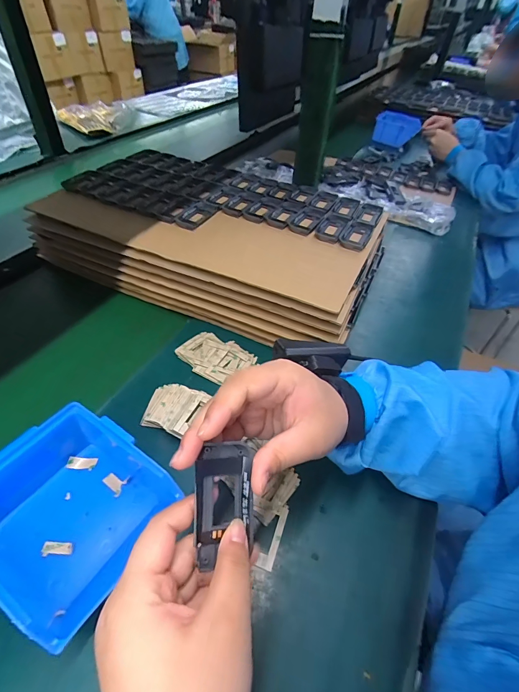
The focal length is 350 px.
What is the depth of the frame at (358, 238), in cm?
52.2
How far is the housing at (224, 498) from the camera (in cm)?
22.4
